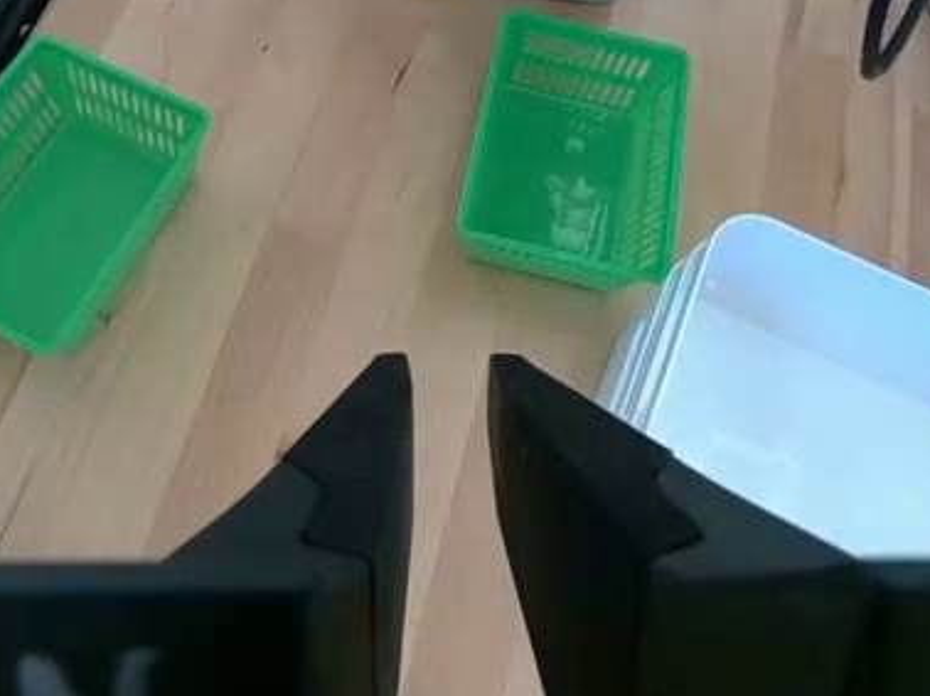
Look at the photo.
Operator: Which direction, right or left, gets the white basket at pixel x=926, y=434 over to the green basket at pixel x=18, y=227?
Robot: left
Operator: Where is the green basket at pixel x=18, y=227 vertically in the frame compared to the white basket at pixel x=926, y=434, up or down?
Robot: up
